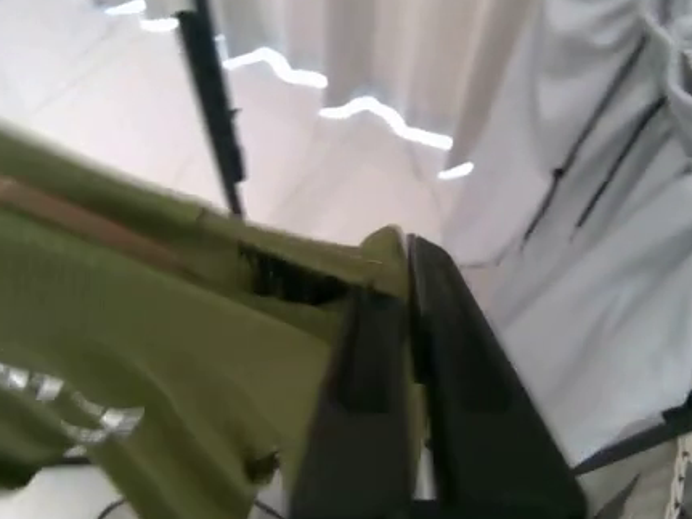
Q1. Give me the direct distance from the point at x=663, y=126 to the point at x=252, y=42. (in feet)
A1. 4.9

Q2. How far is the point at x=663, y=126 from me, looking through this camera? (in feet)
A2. 1.0

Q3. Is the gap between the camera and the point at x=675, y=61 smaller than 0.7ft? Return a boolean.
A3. false

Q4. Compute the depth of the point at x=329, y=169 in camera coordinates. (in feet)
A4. 4.7

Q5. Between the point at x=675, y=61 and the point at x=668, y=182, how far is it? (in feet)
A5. 0.2

